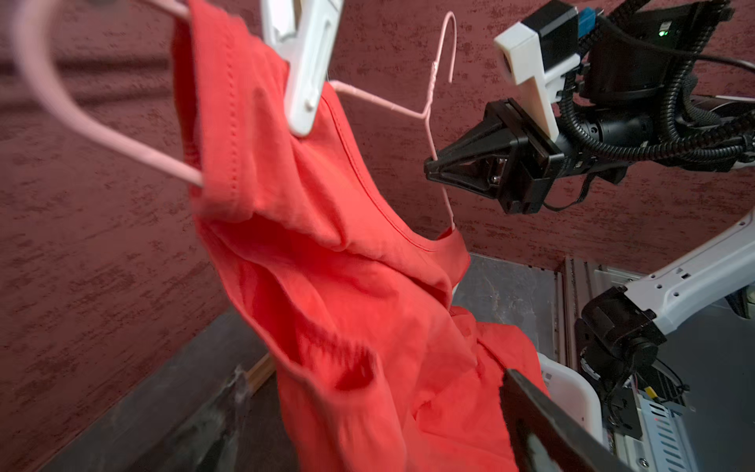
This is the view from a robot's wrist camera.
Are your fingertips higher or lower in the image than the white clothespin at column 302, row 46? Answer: lower
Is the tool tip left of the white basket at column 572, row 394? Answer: yes
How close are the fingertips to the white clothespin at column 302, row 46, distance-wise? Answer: 5.3 inches
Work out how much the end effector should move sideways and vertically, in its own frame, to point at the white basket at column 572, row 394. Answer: right by 10.5 inches, down by 10.0 inches
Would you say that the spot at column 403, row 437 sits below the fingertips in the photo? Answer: yes
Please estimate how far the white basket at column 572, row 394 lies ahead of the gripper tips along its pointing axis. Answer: 6.5 inches
